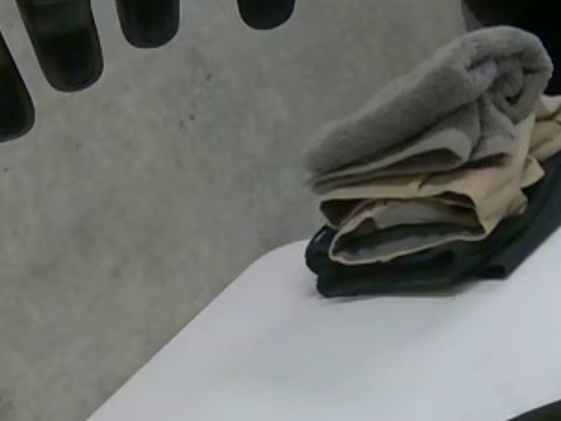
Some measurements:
[INFO] true distance the spot at (x=393, y=54) to the spot at (x=202, y=47): 20.7 in
[INFO] depth margin the spot at (x=411, y=45) over the spot at (x=543, y=305): 38.5 in
[INFO] more distant of the spot at (x=393, y=54) / the spot at (x=158, y=188): the spot at (x=393, y=54)
